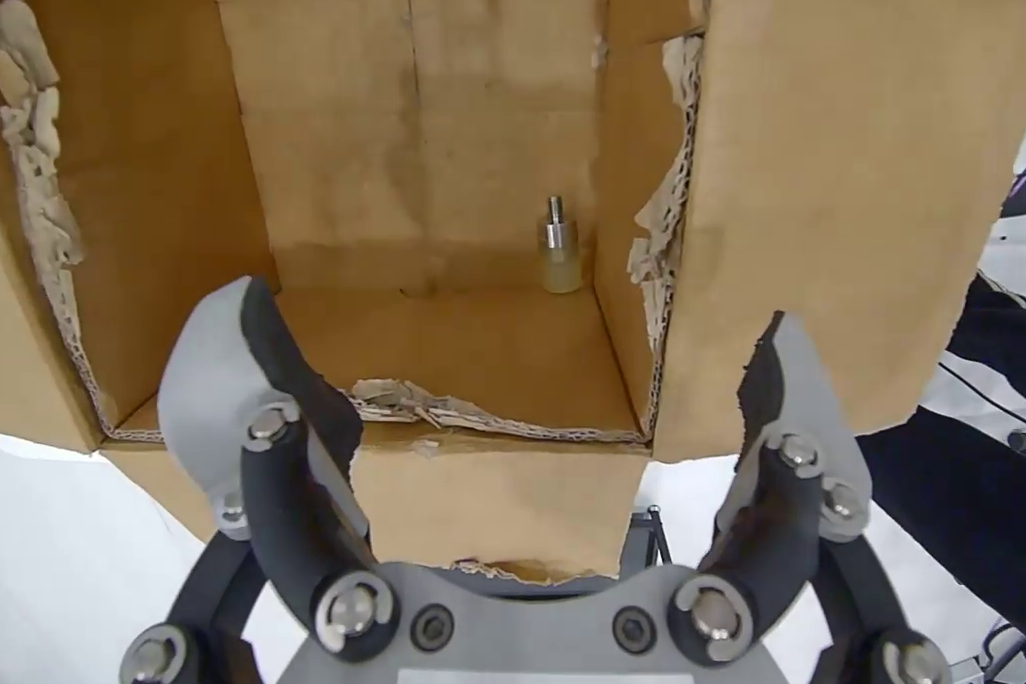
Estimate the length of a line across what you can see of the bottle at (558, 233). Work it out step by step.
True span ~ 6.0 cm
Edges: (556, 195), (563, 293)
Span in the image = sqrt((563 - 556)**2 + (293 - 195)**2) = 98 px
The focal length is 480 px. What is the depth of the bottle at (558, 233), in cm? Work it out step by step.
Depth = focal length * true span / span in the image = 480 * 6.0 / 98 = 29.4 cm
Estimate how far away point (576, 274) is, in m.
0.302
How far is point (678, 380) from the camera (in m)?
0.175
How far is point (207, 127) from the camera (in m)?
0.249
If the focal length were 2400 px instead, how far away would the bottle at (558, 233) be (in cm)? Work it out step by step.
Depth = focal length * true span / span in the image = 2400 * 6.0 / 98 = 146.9 cm
